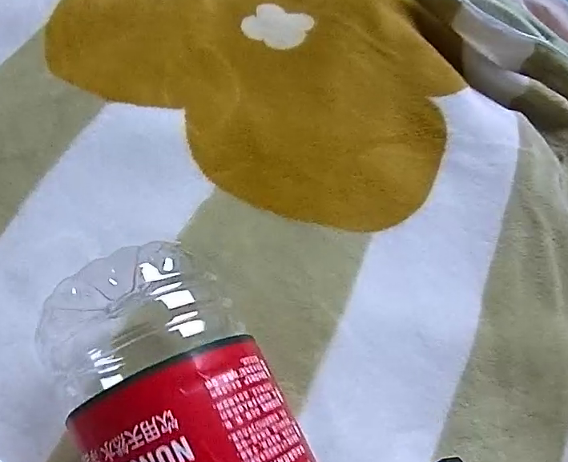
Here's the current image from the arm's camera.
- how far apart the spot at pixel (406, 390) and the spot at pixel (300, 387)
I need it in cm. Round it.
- about 5 cm
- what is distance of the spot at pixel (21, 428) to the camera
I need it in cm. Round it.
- about 14 cm
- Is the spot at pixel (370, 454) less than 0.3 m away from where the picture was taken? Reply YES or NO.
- YES
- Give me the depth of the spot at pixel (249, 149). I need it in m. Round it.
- about 0.23 m
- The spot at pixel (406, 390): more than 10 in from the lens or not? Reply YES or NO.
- NO
